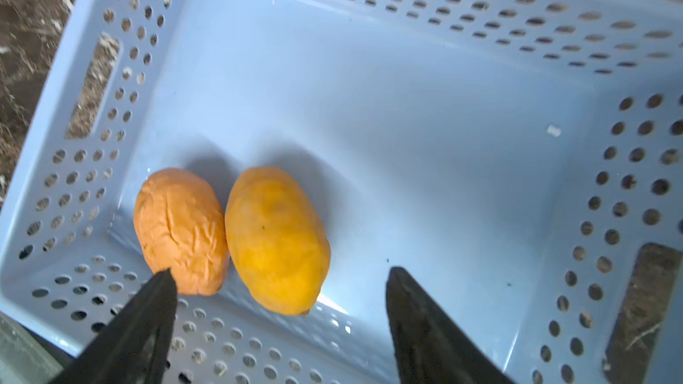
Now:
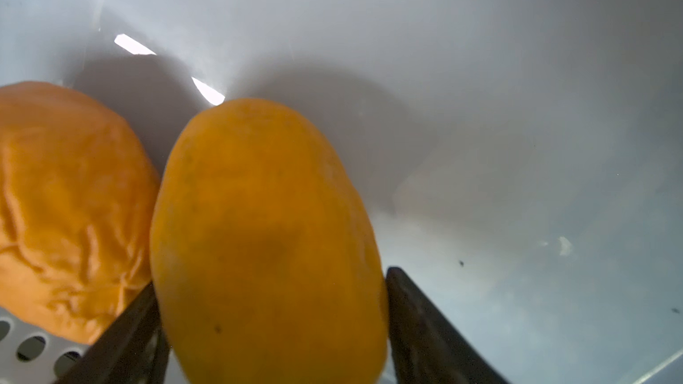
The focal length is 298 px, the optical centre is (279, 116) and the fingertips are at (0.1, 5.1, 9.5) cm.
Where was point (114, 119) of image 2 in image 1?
[203, 181]
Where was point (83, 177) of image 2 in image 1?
[194, 206]
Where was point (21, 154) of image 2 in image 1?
[173, 196]
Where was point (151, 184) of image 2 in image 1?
[217, 213]
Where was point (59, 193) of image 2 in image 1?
[185, 212]
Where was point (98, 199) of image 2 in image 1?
[199, 215]
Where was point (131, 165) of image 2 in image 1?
[209, 203]
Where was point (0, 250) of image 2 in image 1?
[164, 234]
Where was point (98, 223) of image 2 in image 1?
[199, 226]
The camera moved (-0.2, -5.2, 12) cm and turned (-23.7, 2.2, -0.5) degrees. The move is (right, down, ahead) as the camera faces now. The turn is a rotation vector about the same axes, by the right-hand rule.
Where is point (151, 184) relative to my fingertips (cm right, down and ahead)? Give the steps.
In image 1: (217, 213)
Lens distortion: small, but non-square pixels can throw off triangulation
Depth ≈ 9.8 cm
Right of the camera = (x - centre x) · depth / focal length = (151 - 279) · 9.8 / 298 = -4.2 cm
Down from the camera = (y - centre y) · depth / focal length = (184 - 116) · 9.8 / 298 = 2.2 cm
From the fingertips = (right, down, depth) - fingertips = (-4.2, 2.2, 9.8) - (0.1, 5.1, 9.5) = (-4.3, -2.9, 0.3) cm
Between the fingers? no
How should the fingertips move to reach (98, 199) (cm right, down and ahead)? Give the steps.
In image 1: (199, 215)
Lens distortion: small, but non-square pixels can throw off triangulation
Depth ≈ 8.7 cm
Right of the camera = (x - centre x) · depth / focal length = (98 - 279) · 8.7 / 298 = -5.3 cm
Down from the camera = (y - centre y) · depth / focal length = (199 - 116) · 8.7 / 298 = 2.4 cm
From the fingertips = (right, down, depth) - fingertips = (-5.3, 2.4, 8.7) - (0.1, 5.1, 9.5) = (-5.4, -2.7, -0.8) cm
Between the fingers? no
